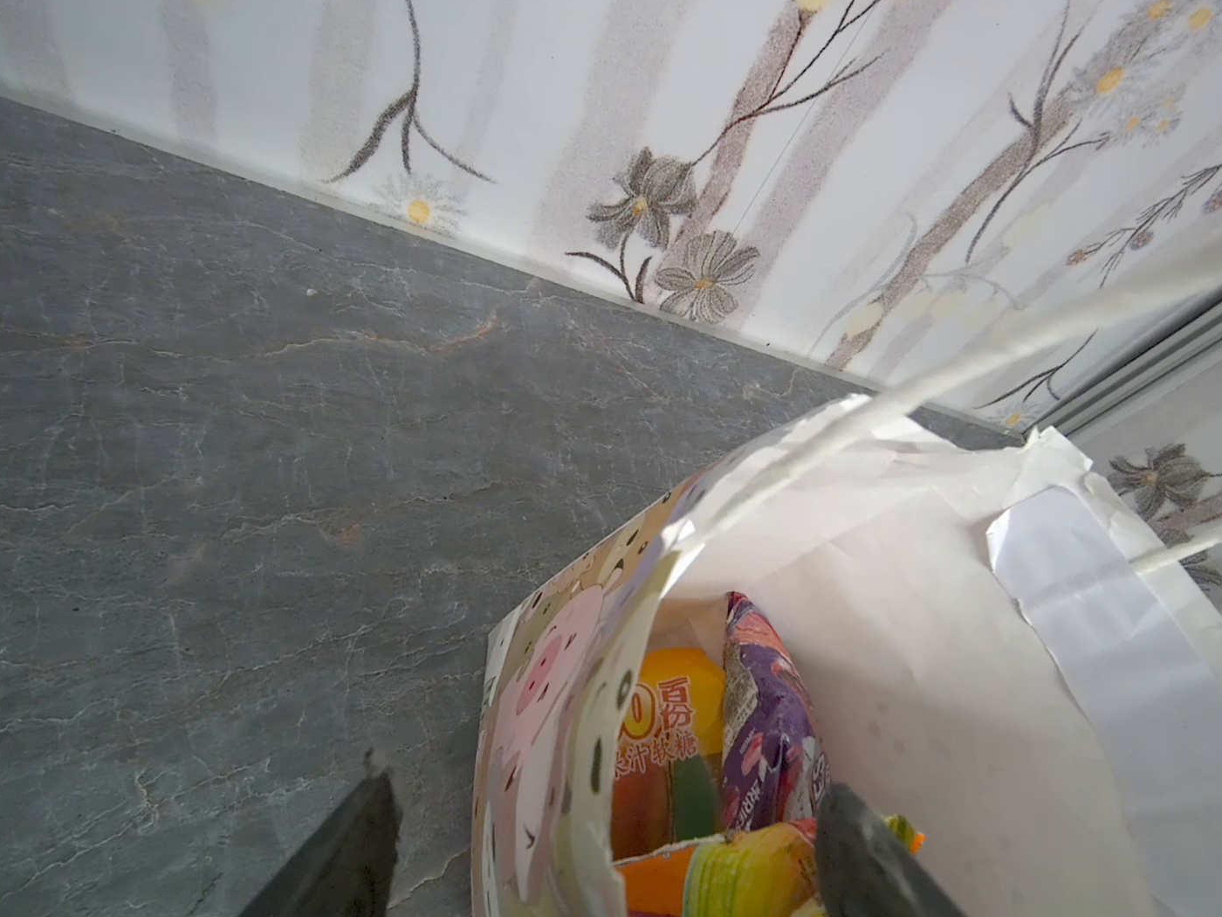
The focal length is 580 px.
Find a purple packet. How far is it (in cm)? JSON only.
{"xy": [776, 777], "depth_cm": 20.9}
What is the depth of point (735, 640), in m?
0.284
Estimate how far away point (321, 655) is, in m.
0.306
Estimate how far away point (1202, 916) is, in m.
0.170
